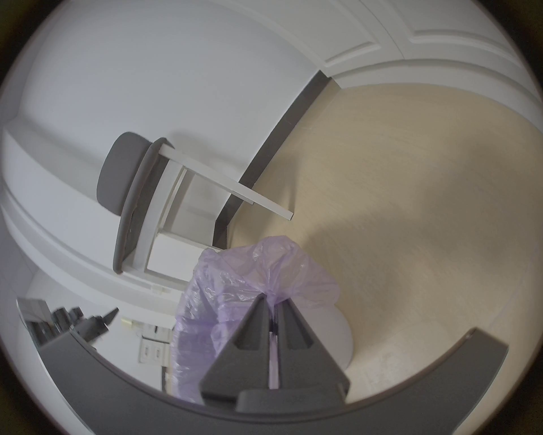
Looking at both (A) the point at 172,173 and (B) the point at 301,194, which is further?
(B) the point at 301,194

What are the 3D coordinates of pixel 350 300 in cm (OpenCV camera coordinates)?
(14.7, 15.3, 23.0)

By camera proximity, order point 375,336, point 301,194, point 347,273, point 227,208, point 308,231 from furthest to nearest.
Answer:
point 227,208
point 301,194
point 308,231
point 347,273
point 375,336

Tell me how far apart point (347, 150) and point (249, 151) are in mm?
574

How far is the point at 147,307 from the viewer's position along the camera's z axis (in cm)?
84.5

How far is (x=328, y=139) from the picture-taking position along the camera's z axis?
1.536ft

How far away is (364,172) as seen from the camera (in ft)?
1.006

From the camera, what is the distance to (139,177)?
0.819ft

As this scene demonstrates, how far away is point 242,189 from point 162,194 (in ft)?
0.673

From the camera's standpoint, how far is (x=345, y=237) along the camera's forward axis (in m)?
0.293

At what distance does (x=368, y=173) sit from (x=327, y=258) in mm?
221

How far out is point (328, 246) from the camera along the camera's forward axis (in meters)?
0.322

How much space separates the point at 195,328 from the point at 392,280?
32.9 cm

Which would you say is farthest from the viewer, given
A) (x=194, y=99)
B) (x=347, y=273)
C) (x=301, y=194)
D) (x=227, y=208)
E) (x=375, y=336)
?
(x=227, y=208)

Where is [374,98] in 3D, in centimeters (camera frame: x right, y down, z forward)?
(34.1, -39.7, 33.7)

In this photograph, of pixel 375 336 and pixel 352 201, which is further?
pixel 352 201

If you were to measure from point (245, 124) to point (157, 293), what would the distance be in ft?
4.403

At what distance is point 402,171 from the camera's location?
0.228m

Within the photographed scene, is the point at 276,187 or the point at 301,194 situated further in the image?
the point at 276,187

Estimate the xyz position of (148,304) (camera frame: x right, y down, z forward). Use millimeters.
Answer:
(-1005, 711, 871)

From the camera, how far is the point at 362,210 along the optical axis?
0.282m

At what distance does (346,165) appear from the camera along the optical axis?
14.23 inches

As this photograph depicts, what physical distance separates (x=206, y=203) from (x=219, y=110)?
0.564 meters
